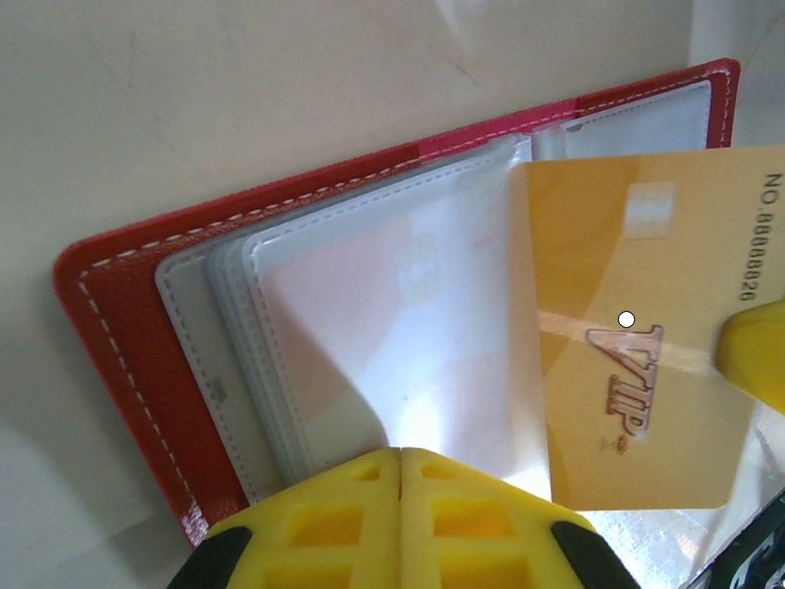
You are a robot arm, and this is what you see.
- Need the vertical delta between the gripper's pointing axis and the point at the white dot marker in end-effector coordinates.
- up: 23 mm
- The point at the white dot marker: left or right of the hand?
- right
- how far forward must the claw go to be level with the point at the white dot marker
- roughly 20 mm
